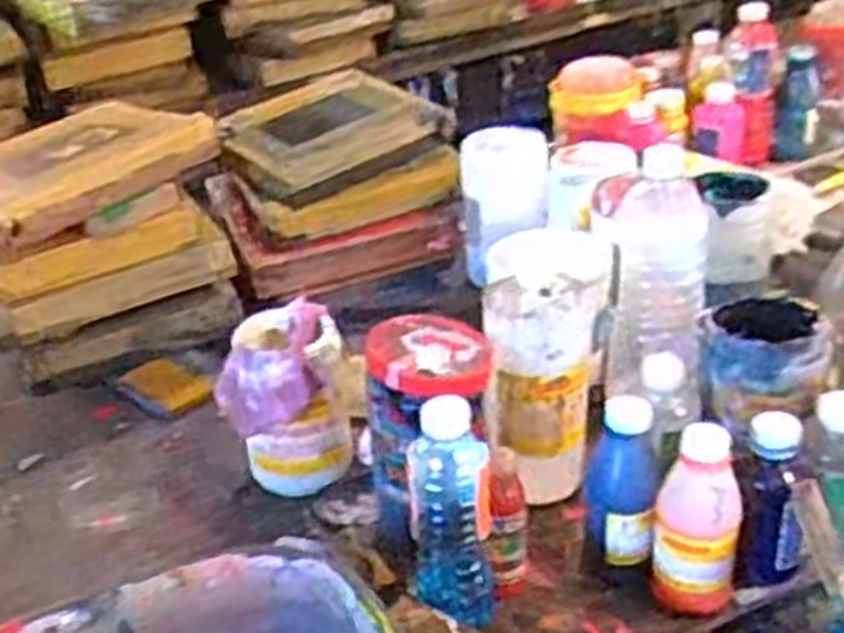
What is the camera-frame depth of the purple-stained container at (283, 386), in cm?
95.2
